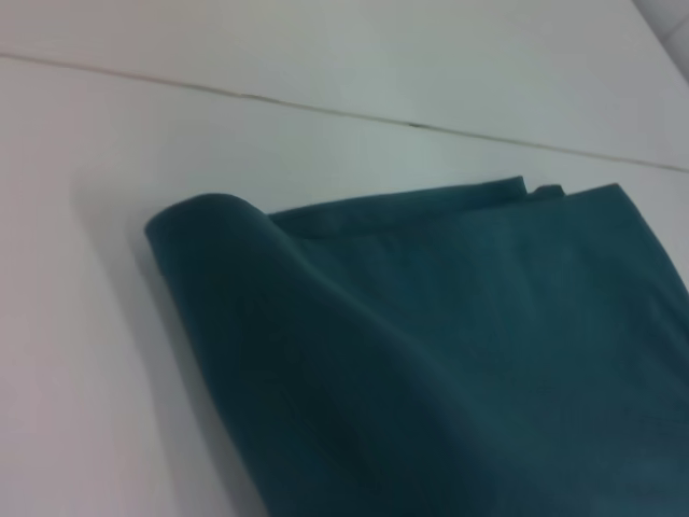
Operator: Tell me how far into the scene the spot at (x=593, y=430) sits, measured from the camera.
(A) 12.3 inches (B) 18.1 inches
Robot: (A)
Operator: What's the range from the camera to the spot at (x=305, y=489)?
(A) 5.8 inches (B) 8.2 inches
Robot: (B)
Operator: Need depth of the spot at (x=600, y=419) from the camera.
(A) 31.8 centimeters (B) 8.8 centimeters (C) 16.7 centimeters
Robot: (A)
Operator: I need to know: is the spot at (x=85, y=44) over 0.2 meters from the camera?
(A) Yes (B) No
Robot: (A)
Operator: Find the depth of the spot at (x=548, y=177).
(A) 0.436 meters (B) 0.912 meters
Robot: (A)
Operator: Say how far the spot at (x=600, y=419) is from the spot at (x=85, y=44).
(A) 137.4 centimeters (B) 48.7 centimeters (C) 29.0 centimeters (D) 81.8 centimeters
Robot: (C)
